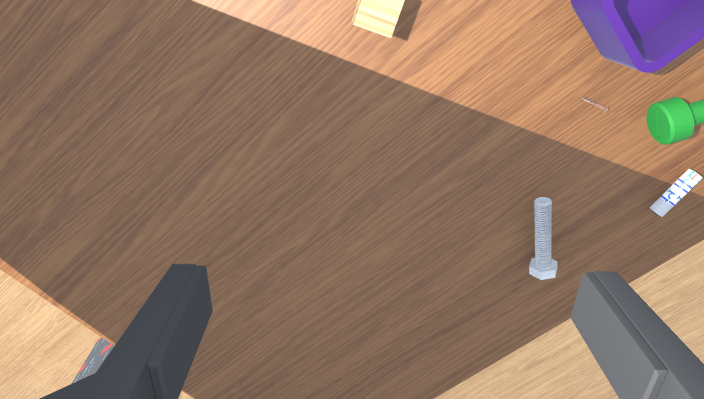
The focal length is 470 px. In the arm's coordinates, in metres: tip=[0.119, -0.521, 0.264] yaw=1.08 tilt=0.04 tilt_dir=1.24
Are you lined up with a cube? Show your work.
Cube: pixel (378, 15)
Going straight down, the gripper lands at: (345, 44)
Error right in the image ≈ 0.023 m
Error up in the image ≈ 0.026 m
Image right, in the arm's axes = (cos(yaw), sin(yaw)) = (cos(1.08), sin(1.08)) = (0.471, 0.882)
Image up, in the arm's axes = (-sin(yaw), cos(yaw)) = (-0.882, 0.471)
Move = error right · image right + error up · image up = 0.023 · (0.471, 0.882) + 0.026 · (-0.882, 0.471) = (-0.012, 0.033) m
Goal = tip + move = (0.119, -0.521) + (-0.012, 0.033) = (0.107, -0.488) m
Distance to move = √((-0.012)² + 0.033²) = 0.035 m
Lined up (within 0.02 m)? 0.035 ≥ 0.02, so no
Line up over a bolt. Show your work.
Bolt: pixel (595, 104)
Going straight down, the gripper lands at: (345, 44)
Error right in the image ≈ 0.221 m
Error up in the image ≈ -0.047 m
Image right, in the arm's axes = (cos(yaw), sin(yaw)) = (cos(1.08), sin(1.08)) = (0.471, 0.882)
Image up, in the arm's axes = (-sin(yaw), cos(yaw)) = (-0.882, 0.471)
Move = error right · image right + error up · image up = 0.221 · (0.471, 0.882) + (-0.047) · (-0.882, 0.471) = (0.146, 0.173) m
Goal = tip + move = (0.119, -0.521) + (0.146, 0.173) = (0.265, -0.348) m
Distance to move = √(0.146² + 0.173²) = 0.226 m
Lined up already (within 0.02 m)? 0.226 ≥ 0.02, so no
